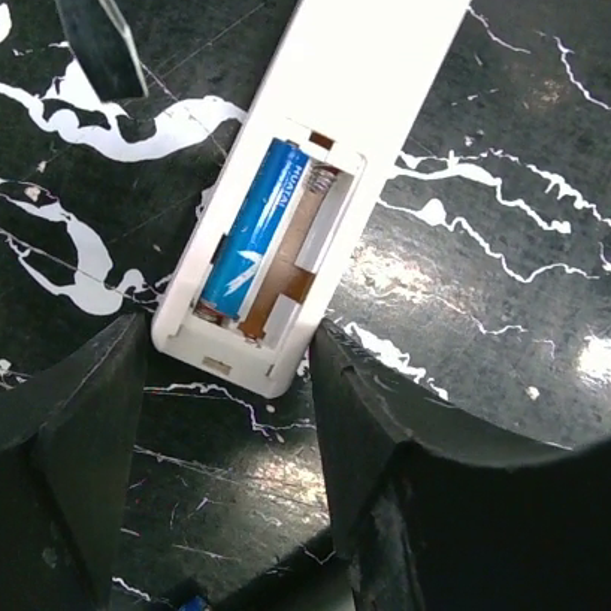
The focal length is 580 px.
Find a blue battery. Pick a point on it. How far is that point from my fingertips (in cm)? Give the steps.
Where the fingertips would meet: pixel (226, 333), depth: about 14.9 cm
Blue battery: pixel (272, 188), depth: about 13.8 cm
Ahead = object depth - fingertip depth = 13.8 - 14.9 = -1.1 cm
Right of the fingertips: about 1.1 cm
Down from the fingertips: about -3.6 cm
Total distance = sqrt(ahead^2 + right^2 + down^2) = sqrt((-1.1)^2 + 1.1^2 + (-3.6)^2) = 3.9 cm
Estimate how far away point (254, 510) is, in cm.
16.0
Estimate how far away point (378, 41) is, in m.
0.131
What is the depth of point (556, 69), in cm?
15.9
